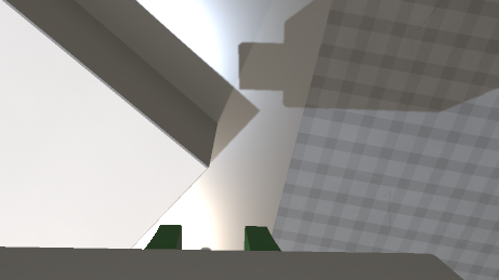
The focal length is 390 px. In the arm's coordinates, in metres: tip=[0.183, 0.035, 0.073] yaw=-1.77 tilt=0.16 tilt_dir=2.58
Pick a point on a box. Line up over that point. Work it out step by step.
Box: pixel (7, 106)
Where the gripper would land: (227, 121)
Error right in the image ~ -0.100 m
Error up in the image ~ 0.026 m
Image right, in the arm's axes = (cos(yaw), sin(yaw)) = (cos(-1.77), sin(-1.77)) = (-0.198, -0.980)
Image up, in the arm's axes = (-sin(yaw), cos(yaw)) = (0.980, -0.198)
Move = error right * image right + error up * image up = -0.100 * (-0.198, -0.980) + 0.026 * (0.980, -0.198) = (0.045, 0.093) m
New position = tip + move = (0.183, 0.035) + (0.045, 0.093) = (0.228, 0.128) m
Distance to move = sqrt(0.045**2 + 0.093**2) = 0.103 m
Lined up already (within 0.02 m)? 0.103 >= 0.02, so no
